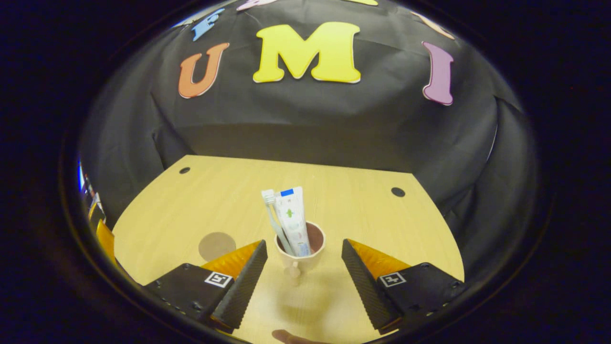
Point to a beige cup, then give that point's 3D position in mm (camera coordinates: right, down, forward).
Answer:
(300, 262), at (-11, 144, 193)

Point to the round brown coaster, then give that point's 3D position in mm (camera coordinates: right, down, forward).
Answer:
(217, 245), at (-208, 182, 274)

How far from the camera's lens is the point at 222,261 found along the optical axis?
89 mm

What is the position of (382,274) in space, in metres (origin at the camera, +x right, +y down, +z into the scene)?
(0.051, 0.076, 0.074)

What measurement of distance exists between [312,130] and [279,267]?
0.465m

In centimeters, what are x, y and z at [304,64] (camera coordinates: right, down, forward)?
(-0.8, -40.4, 36.0)

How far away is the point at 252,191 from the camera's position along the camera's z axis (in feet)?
1.473

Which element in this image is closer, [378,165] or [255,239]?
[255,239]

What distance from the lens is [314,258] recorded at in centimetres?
19.8

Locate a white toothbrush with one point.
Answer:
(271, 210)

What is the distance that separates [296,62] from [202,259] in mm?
669

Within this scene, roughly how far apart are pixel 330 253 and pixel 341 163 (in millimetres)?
391

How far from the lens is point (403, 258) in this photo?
251 millimetres

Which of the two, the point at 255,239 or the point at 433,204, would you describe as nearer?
the point at 255,239

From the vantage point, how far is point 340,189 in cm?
47.9

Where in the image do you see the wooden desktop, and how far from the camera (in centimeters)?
(363,210), 39.8 centimeters

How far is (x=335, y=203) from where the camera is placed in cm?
42.3

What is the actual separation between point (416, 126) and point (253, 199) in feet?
2.007

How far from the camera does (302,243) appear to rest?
219mm

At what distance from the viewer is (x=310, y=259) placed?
0.631ft

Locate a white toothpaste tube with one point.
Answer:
(291, 217)
